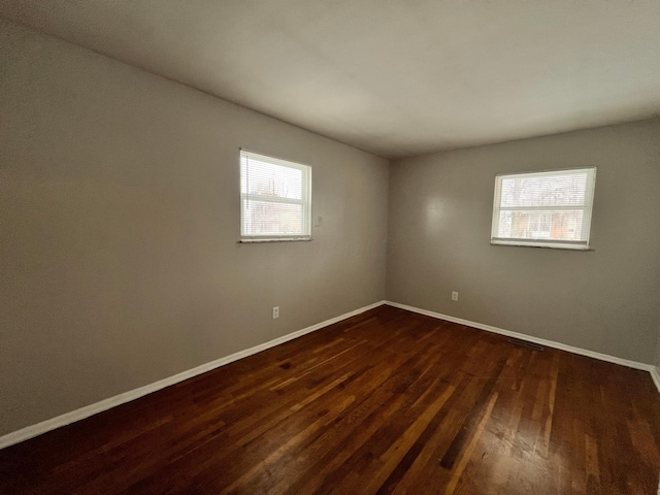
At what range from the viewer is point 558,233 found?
300 centimetres

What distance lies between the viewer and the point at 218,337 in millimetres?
2457

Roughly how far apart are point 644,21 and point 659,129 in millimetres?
1842

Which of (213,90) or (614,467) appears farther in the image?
(213,90)

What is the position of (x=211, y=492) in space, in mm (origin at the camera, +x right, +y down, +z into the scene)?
(-595, 1235, 1290)

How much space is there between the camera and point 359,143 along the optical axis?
3.61m

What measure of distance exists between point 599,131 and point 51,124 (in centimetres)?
477

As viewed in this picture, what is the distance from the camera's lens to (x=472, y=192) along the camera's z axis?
11.7 feet

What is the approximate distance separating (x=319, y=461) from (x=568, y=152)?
3865 millimetres

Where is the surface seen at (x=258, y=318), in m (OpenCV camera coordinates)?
(-0.78, 0.76, 2.77)

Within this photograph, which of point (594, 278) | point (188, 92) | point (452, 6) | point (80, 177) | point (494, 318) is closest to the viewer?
point (452, 6)

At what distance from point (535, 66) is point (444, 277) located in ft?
9.00

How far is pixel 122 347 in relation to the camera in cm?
192

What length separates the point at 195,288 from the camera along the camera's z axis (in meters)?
2.28

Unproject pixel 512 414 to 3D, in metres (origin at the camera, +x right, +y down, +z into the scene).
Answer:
(1.35, 1.24, 1.90)

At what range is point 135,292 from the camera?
1.96 m

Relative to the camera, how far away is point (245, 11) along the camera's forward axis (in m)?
1.37

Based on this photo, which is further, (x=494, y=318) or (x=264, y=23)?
(x=494, y=318)

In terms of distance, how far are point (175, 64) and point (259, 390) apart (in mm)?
2575

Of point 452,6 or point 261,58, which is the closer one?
point 452,6

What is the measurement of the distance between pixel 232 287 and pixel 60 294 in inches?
46.3

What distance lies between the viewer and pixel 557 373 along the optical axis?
246 cm

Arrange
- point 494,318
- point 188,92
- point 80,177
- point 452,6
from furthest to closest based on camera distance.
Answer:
1. point 494,318
2. point 188,92
3. point 80,177
4. point 452,6
